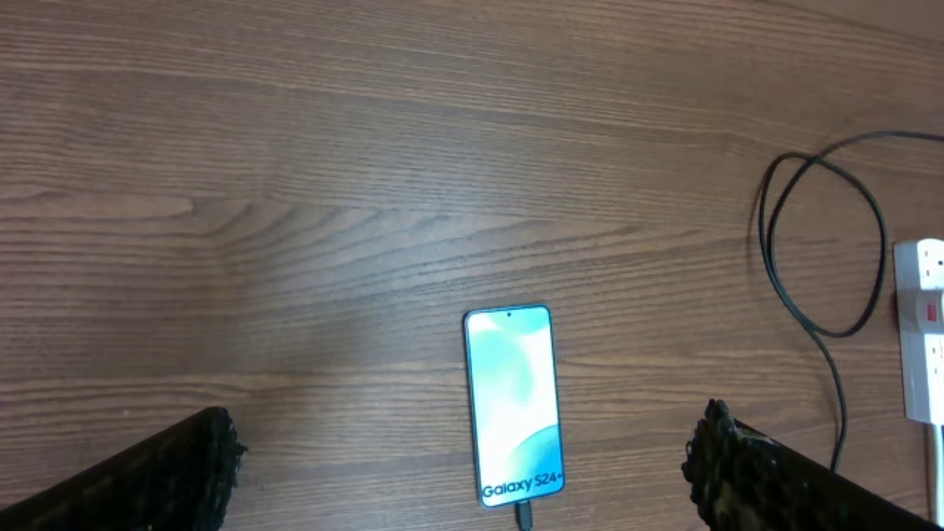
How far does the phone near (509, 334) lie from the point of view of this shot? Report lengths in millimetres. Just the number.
396
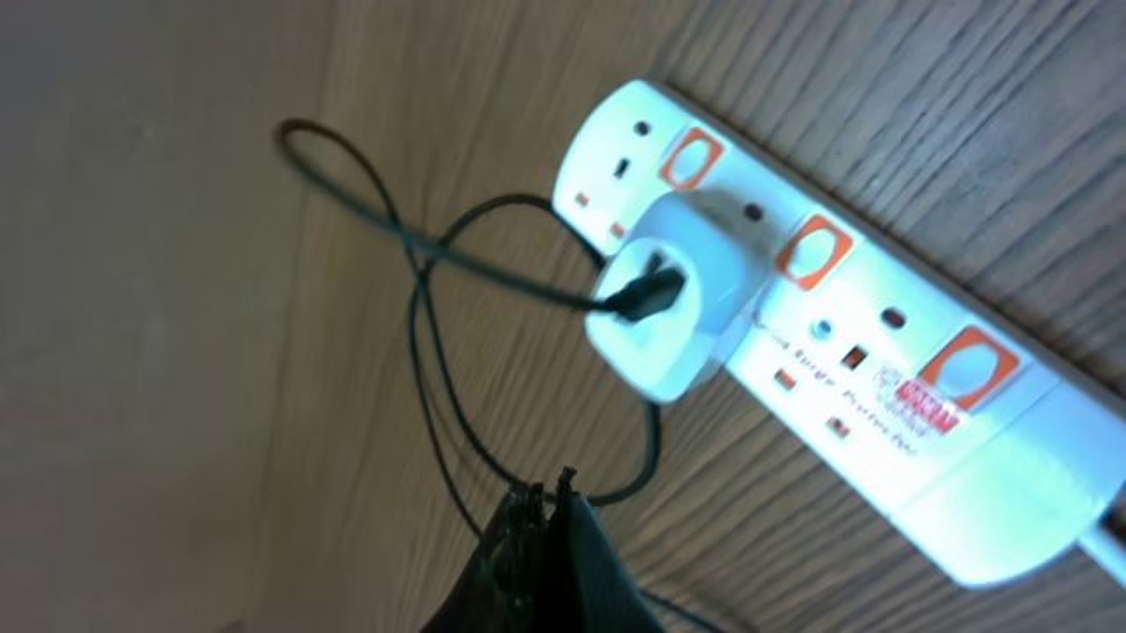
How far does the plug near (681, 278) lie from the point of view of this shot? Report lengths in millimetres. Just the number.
180
